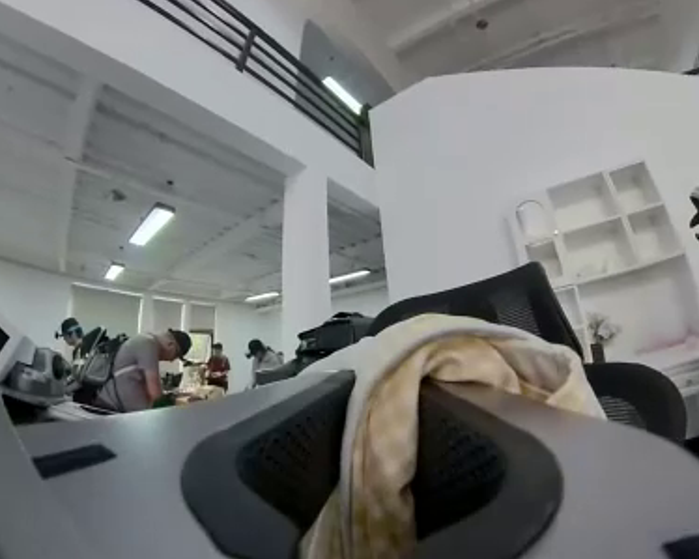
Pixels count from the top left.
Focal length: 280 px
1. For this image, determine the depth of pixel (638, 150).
Approx. 116 centimetres.
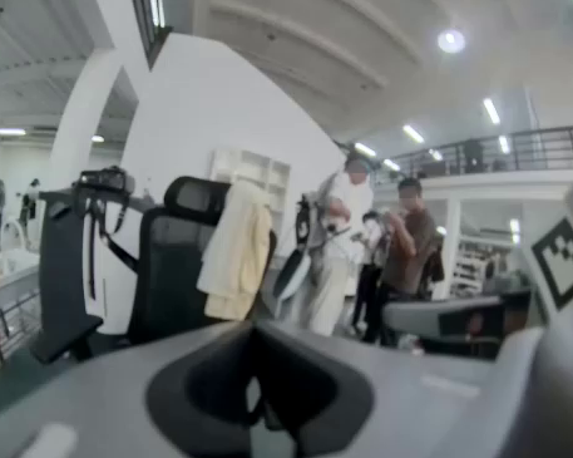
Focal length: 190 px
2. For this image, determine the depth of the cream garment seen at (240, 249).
Approx. 59 centimetres.
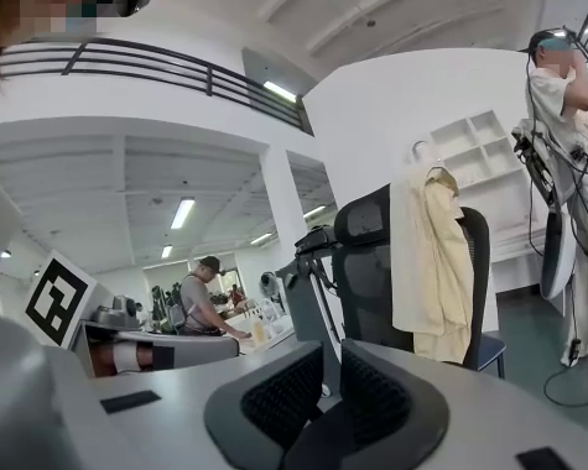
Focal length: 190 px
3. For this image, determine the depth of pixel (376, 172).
Approx. 198 centimetres.
